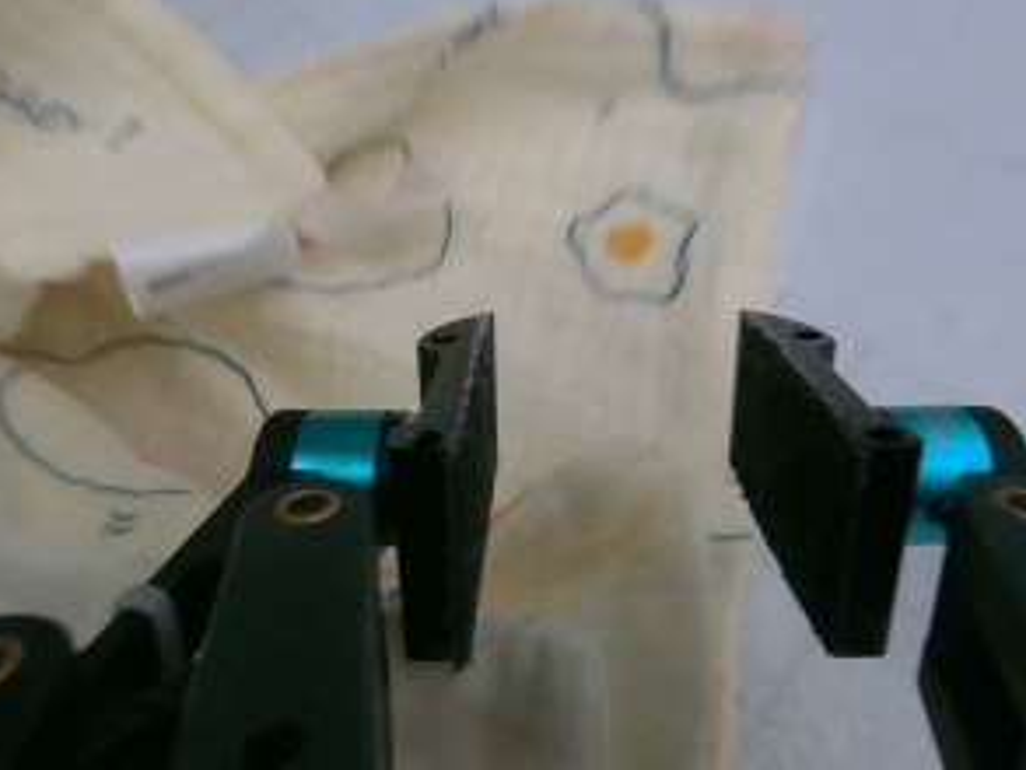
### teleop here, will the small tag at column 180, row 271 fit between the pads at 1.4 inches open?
yep

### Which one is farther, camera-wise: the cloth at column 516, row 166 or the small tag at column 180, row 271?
the cloth

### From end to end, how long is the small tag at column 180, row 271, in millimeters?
36 millimeters

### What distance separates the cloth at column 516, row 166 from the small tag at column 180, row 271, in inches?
3.3 inches

